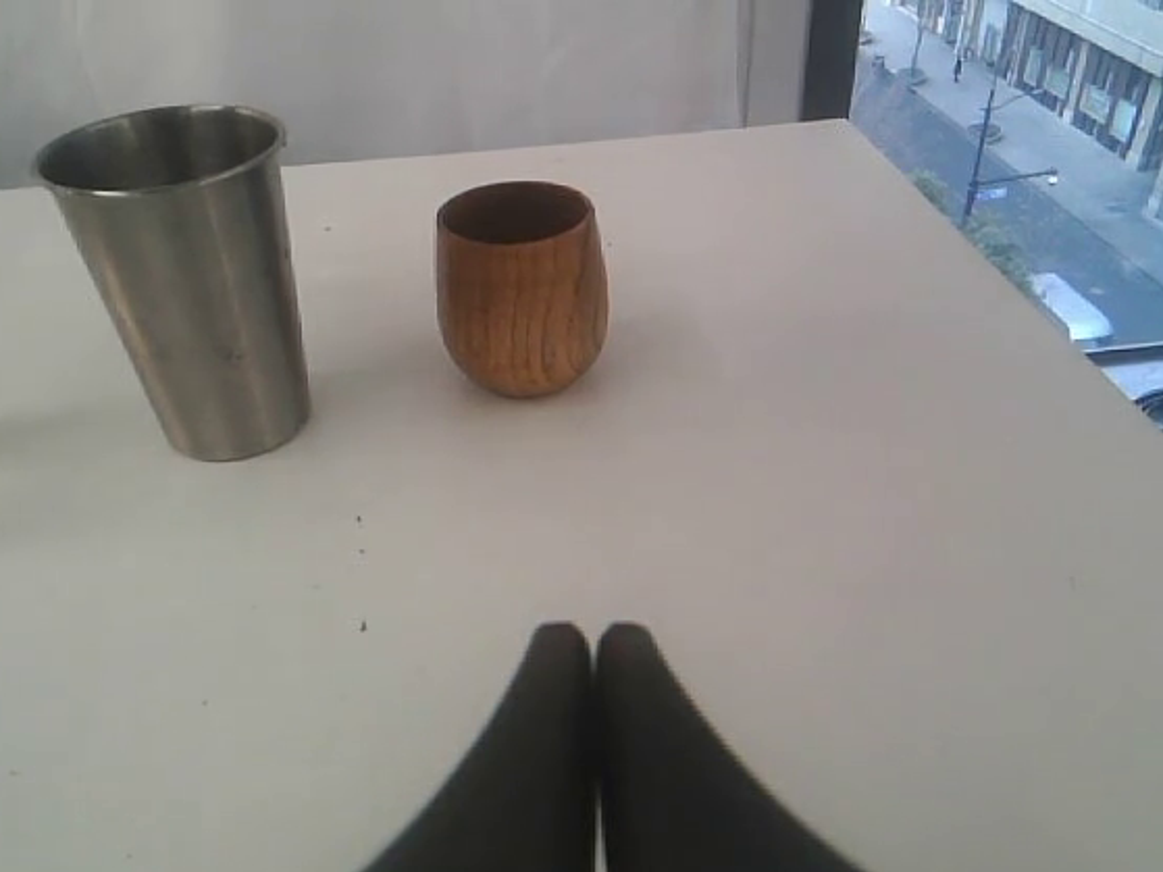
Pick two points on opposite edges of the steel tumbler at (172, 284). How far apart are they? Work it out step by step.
Actual size ≈ 14.1 cm
Edge pixels: (156, 110), (189, 456)
Apparent size = √((189 - 156)² + (456 - 110)²) = 348 px
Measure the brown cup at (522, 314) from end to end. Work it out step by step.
Actual size ≈ 9.6 cm
Edge pixels: (522, 182), (522, 398)
Apparent size = 398 - 182 = 216 px
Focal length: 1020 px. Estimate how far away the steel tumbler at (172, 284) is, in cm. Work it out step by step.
Depth = focal length · actual size / apparent size = 1020 · 14.1 / 348 = 41.3 cm
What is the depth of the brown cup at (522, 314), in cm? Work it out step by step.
Depth = focal length · actual size / apparent size = 1020 · 9.6 / 216 = 45.3 cm
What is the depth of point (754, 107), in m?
0.86
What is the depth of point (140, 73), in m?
0.76
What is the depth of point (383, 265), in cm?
60.3
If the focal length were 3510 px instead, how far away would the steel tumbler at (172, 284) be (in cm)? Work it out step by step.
Depth = focal length · actual size / apparent size = 3510 · 14.1 / 348 = 142.2 cm
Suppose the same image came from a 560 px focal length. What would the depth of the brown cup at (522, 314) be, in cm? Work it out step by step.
Depth = focal length · actual size / apparent size = 560 · 9.6 / 216 = 24.9 cm
